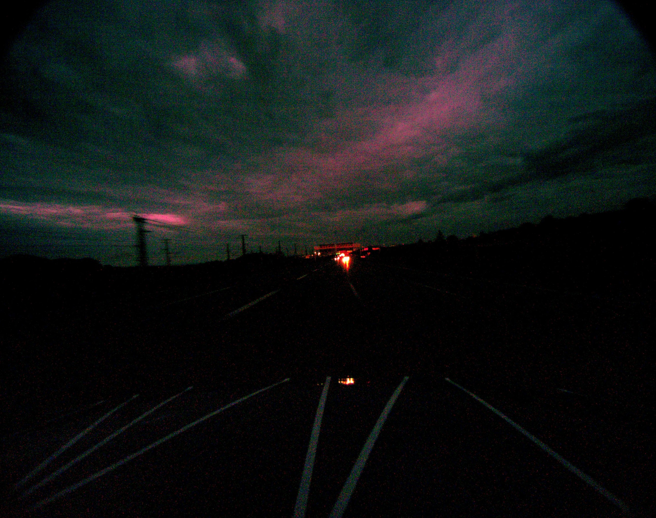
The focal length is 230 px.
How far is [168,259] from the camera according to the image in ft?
253

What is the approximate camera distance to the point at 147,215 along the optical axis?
1610 inches

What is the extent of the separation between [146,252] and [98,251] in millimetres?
6374

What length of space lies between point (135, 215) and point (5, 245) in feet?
48.2

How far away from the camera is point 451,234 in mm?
73253

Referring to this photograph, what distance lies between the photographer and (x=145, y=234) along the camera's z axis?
4064 cm

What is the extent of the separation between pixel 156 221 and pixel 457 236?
77785 millimetres

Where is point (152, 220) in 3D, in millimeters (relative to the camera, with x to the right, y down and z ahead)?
(-31752, -7437, 41298)

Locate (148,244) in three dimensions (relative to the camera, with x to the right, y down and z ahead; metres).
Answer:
(-32.38, -3.13, 41.23)

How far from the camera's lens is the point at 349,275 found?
21786 mm

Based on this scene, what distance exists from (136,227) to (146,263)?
6489 mm

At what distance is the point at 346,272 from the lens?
2541 centimetres

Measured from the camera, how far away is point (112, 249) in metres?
40.3

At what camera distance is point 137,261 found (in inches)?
1561

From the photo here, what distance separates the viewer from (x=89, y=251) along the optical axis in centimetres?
3713

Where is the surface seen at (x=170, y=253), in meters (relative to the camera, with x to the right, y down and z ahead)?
(-53.48, -2.89, 77.56)
